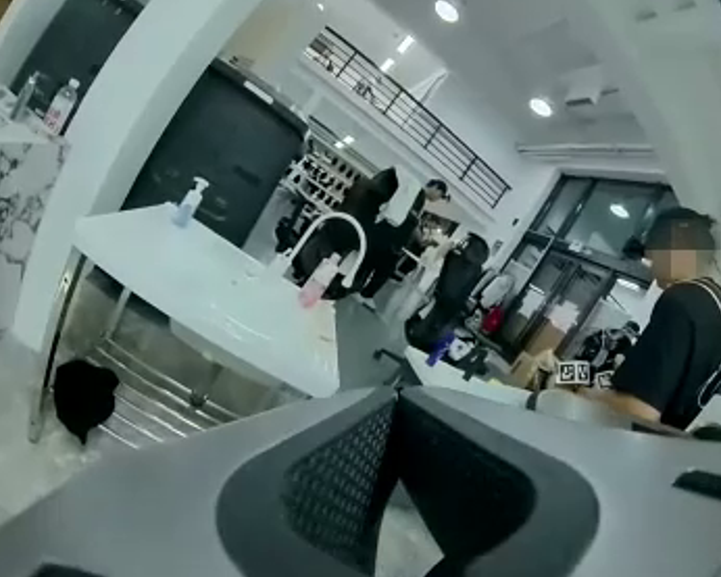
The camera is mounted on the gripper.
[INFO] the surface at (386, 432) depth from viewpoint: 105 millimetres
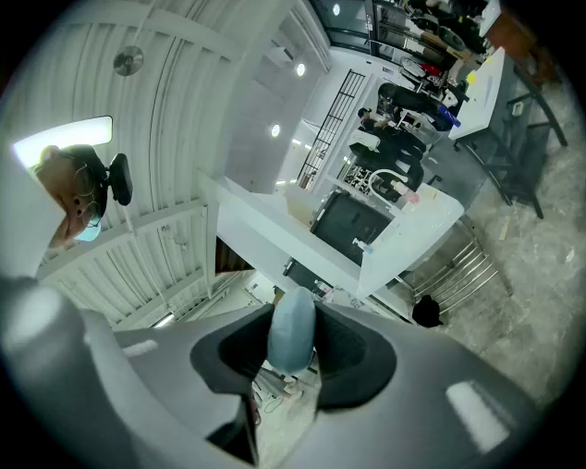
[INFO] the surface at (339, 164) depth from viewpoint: 5613 millimetres
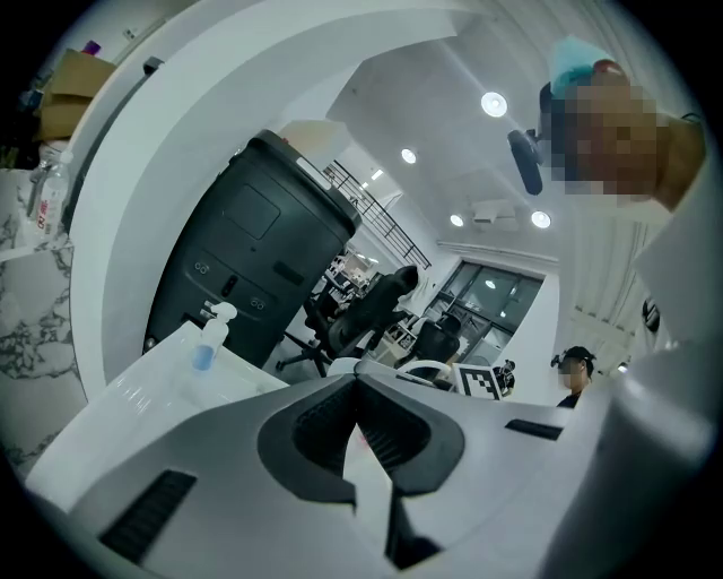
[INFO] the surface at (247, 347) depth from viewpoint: 594 millimetres
